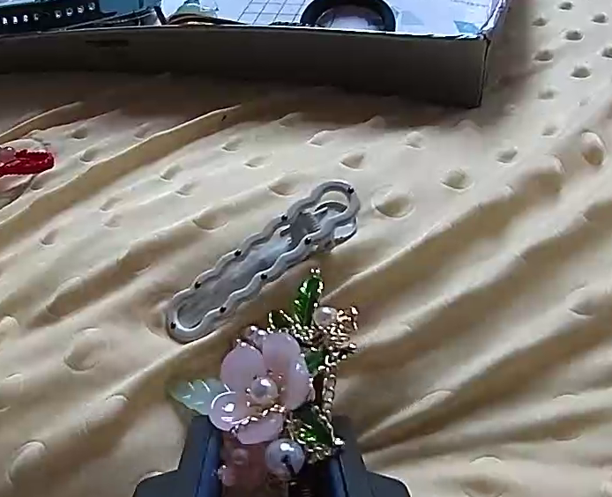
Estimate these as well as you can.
How far would I have to move to get from the silver barrette @ (270, 261) to the pink flower hairpin @ (265, 389) in a straight line? Tell me briefly.
=> Somewhere around 3.6 centimetres.
Is the gap between the camera and the pink flower hairpin @ (265, 389) smaller than 5 centimetres?
=> nope
How much distance separates the camera from point (217, 261)? Tell me briefly.
=> Maybe 13.7 centimetres.
please estimate depth for the silver barrette @ (270, 261)
Tell me briefly.
=> Roughly 13.4 centimetres from the viewpoint.
Is it the case that point (280, 209) is closer to the camera than point (405, 329)?
=> nope
